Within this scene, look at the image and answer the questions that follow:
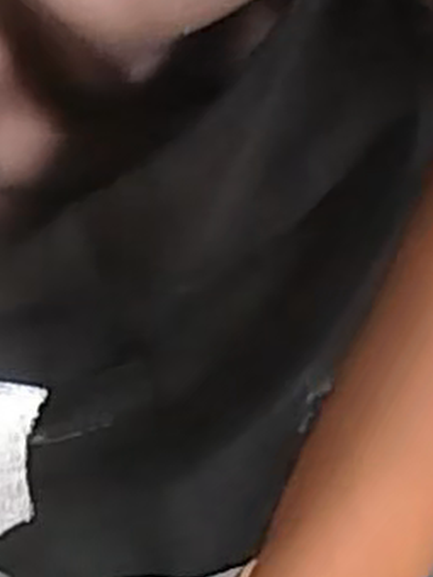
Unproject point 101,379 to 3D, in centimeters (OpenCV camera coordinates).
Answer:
(-4.7, 3.7, 43.0)

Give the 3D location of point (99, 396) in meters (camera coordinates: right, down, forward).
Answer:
(-0.049, 0.045, 0.441)

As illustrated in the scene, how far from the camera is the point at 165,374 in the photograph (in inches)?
17.55

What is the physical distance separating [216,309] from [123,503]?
21.8 cm

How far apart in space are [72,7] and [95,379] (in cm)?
23.2

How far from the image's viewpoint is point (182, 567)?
78.4cm

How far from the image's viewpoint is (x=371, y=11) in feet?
0.77

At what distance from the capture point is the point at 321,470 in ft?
1.21

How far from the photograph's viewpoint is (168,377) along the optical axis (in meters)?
0.45

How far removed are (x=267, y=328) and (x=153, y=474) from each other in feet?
0.47

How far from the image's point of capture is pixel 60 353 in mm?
409

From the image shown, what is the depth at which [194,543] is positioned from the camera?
2.389ft

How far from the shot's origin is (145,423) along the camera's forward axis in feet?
1.58

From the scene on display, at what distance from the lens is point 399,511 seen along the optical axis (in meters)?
0.35

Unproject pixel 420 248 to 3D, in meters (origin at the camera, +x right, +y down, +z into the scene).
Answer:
(0.070, -0.014, 0.368)

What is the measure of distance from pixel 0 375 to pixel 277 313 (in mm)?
116
